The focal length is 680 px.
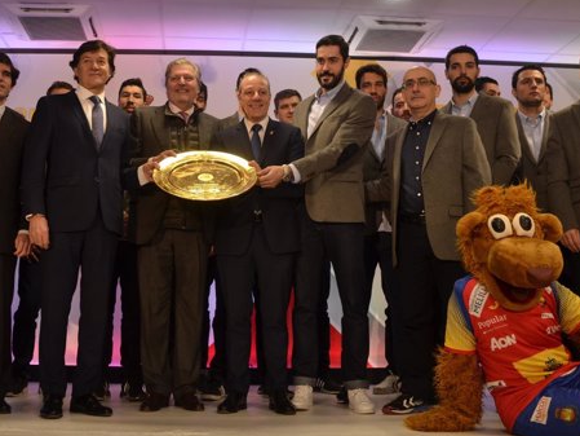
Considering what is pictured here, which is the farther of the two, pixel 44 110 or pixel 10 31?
pixel 10 31

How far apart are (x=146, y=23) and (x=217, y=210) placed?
3258 mm

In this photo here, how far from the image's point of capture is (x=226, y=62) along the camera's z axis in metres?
6.28

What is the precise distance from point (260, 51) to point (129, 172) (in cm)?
374

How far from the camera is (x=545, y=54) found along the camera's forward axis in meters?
6.86

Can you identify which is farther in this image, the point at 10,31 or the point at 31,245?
the point at 10,31

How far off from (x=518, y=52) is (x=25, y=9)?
15.1ft

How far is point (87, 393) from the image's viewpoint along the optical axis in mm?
2863

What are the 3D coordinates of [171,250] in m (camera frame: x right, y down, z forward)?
(-0.55, 0.15, 3.12)

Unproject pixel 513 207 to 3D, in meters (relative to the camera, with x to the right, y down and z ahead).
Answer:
(0.80, -0.04, 2.50)

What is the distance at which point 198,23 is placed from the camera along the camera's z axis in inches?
234

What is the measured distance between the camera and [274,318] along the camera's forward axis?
3190 millimetres

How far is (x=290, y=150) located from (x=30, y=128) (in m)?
1.23

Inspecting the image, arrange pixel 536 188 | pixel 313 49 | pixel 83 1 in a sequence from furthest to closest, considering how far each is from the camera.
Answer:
pixel 313 49
pixel 83 1
pixel 536 188

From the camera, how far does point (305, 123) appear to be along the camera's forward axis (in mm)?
3551

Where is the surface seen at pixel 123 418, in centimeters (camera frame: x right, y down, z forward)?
(-69, 83, 276)

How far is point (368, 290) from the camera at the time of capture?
3.61 metres

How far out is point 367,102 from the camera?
339cm

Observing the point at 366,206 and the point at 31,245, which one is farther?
the point at 366,206

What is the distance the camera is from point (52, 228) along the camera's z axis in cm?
290

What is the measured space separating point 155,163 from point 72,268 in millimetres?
595

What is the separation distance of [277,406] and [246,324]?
15.9 inches

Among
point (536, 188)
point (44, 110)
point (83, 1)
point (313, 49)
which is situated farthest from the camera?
point (313, 49)
